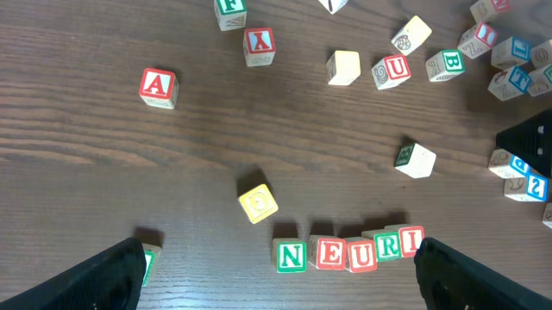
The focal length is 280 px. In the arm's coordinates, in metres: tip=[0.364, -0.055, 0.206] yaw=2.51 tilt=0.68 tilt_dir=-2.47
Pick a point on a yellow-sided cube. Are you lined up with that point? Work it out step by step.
Yellow-sided cube: pixel (257, 202)
Going straight down, the gripper lands at: (234, 224)
Error right in the image ≈ 0.020 m
Error up in the image ≈ 0.022 m
Image right, in the arm's axes = (cos(yaw), sin(yaw)) = (cos(2.51), sin(2.51)) = (-0.807, 0.590)
Image up, in the arm's axes = (-sin(yaw), cos(yaw)) = (-0.590, -0.807)
Move = error right × image right + error up × image up = 0.020 × (-0.807, 0.590) + 0.022 × (-0.590, -0.807) = (-0.029, -0.006) m
Goal = tip + move = (0.364, -0.055) + (-0.029, -0.006) = (0.335, -0.061) m
Distance to move = √((-0.029)² + (-0.006)²) = 0.030 m
Lined up (within 0.02 m)? 0.030 ≥ 0.02, so no
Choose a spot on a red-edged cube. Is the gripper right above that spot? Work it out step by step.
Red-edged cube: pixel (159, 87)
Going straight down, the gripper lands at: (234, 224)
Error right in the image ≈ -0.081 m
Error up in the image ≈ 0.133 m
Image right, in the arm's axes = (cos(yaw), sin(yaw)) = (cos(2.51), sin(2.51)) = (-0.807, 0.590)
Image up, in the arm's axes = (-sin(yaw), cos(yaw)) = (-0.590, -0.807)
Move = error right × image right + error up × image up = -0.081 × (-0.807, 0.590) + 0.133 × (-0.590, -0.807) = (-0.013, -0.155) m
Goal = tip + move = (0.364, -0.055) + (-0.013, -0.155) = (0.351, -0.210) m
Distance to move = √((-0.013)² + (-0.155)²) = 0.156 m
Lined up (within 0.02 m)? 0.156 ≥ 0.02, so no
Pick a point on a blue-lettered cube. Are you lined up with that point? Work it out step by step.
Blue-lettered cube: pixel (511, 82)
Going straight down, the gripper lands at: (234, 224)
Error right in the image ≈ 0.350 m
Error up in the image ≈ 0.183 m
Image right, in the arm's axes = (cos(yaw), sin(yaw)) = (cos(2.51), sin(2.51)) = (-0.807, 0.590)
Image up, in the arm's axes = (-sin(yaw), cos(yaw)) = (-0.590, -0.807)
Move = error right × image right + error up × image up = 0.350 × (-0.807, 0.590) + 0.183 × (-0.590, -0.807) = (-0.390, 0.059) m
Goal = tip + move = (0.364, -0.055) + (-0.390, 0.059) = (-0.026, 0.004) m
Distance to move = √((-0.390)² + 0.059²) = 0.394 m
Lined up (within 0.02 m)? 0.394 ≥ 0.02, so no
